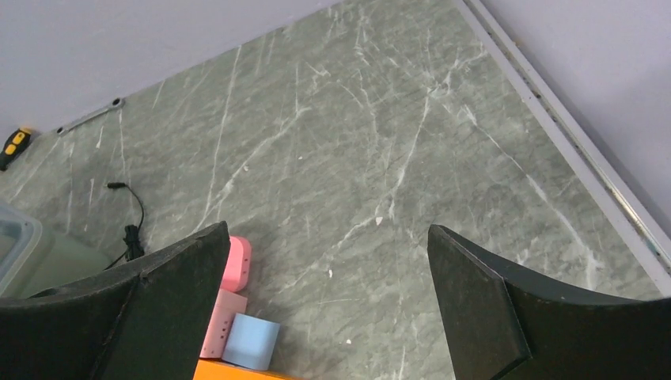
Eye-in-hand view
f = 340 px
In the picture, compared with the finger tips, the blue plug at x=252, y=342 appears lower.
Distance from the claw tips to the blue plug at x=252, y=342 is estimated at 217 millimetres.
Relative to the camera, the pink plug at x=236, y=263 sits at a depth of 343 millimetres.
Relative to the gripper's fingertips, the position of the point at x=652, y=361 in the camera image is lower.
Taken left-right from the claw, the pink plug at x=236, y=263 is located 100 millimetres to the left.
